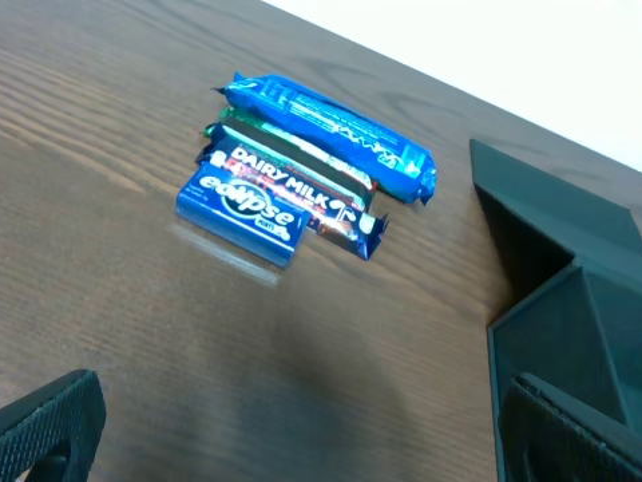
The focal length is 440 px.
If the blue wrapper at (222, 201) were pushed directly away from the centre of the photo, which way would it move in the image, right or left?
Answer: left
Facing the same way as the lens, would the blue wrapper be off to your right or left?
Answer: left
